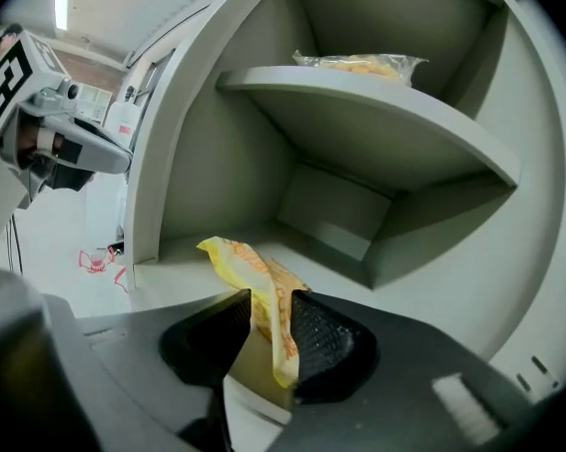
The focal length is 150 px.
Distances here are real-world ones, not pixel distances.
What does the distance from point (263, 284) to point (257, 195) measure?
225 millimetres

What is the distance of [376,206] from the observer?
38.4 cm

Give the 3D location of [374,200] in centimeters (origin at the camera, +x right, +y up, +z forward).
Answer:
(25.6, 7.0, 38.4)

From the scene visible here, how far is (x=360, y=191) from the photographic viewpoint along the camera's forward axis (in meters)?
0.394

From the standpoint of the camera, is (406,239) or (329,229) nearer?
(406,239)

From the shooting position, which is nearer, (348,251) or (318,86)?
(318,86)

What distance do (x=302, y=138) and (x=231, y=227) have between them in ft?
0.741

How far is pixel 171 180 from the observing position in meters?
0.132

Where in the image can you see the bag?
(256, 275)

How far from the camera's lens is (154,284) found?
0.101 metres

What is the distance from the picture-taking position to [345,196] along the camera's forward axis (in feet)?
1.344

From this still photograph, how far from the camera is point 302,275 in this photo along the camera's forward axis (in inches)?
8.97

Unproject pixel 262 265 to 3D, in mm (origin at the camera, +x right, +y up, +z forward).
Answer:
(-17, -33, 121)

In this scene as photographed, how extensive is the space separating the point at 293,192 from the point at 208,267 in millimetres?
362

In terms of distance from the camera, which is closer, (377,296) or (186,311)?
(186,311)

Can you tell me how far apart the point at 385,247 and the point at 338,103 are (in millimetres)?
297

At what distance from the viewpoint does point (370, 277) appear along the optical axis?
29.9 centimetres

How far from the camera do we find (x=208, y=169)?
0.169 m
